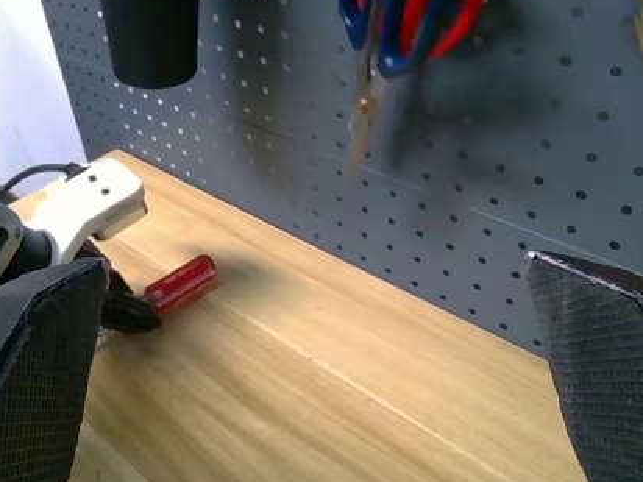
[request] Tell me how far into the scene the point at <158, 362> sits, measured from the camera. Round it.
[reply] Depth: 18 in.
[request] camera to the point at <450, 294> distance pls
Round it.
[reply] Looks like 19 in.
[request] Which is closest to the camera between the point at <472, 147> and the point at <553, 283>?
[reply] The point at <553, 283> sits closer.
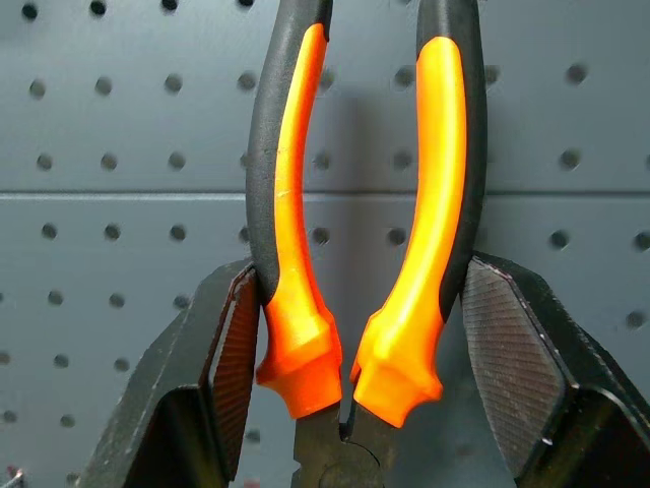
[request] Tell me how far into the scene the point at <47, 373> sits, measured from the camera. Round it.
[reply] Depth: 6 in.
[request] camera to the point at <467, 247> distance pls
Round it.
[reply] Looks like 3 in.
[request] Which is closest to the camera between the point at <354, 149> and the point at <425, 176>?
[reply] The point at <425, 176> sits closer.
